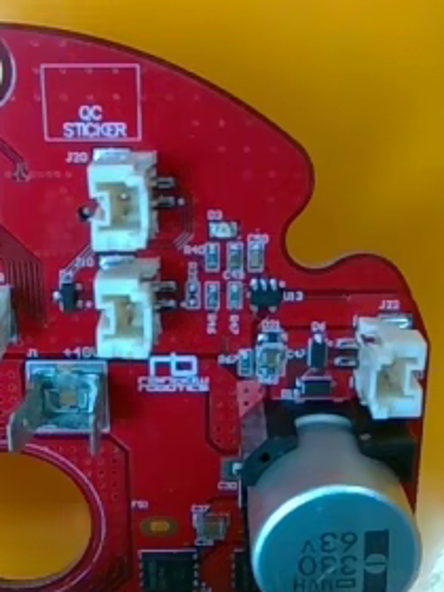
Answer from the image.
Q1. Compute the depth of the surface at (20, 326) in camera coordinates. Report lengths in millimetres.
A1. 90 mm

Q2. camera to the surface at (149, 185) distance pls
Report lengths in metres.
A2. 0.083 m

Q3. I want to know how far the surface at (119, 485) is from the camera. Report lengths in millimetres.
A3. 97 mm

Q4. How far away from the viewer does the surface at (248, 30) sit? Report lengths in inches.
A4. 4.2 in

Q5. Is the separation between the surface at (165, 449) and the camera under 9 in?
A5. Yes

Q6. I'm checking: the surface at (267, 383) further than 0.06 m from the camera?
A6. Yes

